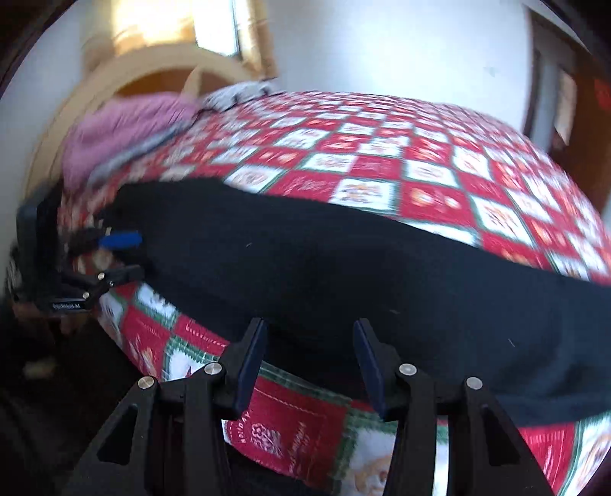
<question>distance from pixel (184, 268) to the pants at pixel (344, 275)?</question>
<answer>About 163 millimeters.</answer>
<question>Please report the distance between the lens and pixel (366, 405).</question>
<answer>About 134 millimeters.</answer>
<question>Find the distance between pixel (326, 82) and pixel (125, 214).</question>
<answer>About 2325 millimeters.</answer>
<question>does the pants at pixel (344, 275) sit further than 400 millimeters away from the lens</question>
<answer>No.</answer>
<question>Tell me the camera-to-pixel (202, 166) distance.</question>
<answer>About 404 millimeters.</answer>
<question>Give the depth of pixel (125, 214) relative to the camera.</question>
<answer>About 304 millimeters.</answer>
